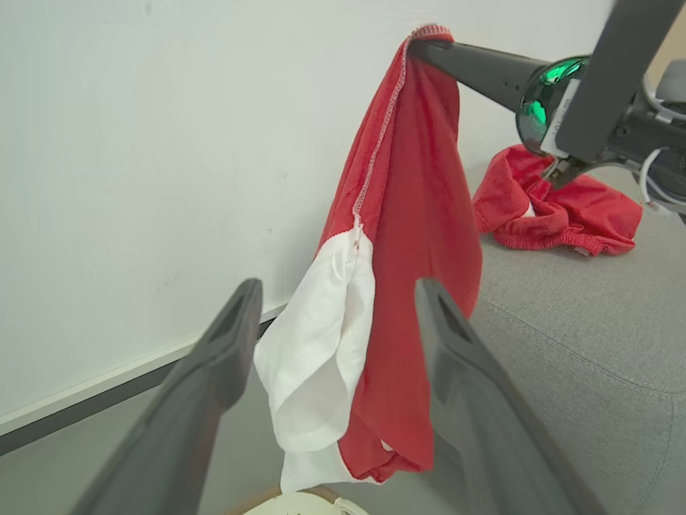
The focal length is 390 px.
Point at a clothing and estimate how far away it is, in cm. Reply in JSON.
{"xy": [587, 218], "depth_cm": 49.4}
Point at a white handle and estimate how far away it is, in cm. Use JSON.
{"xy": [344, 504], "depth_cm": 43.8}
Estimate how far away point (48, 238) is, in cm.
51.0
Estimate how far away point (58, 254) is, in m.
0.53
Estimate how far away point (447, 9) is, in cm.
77.8
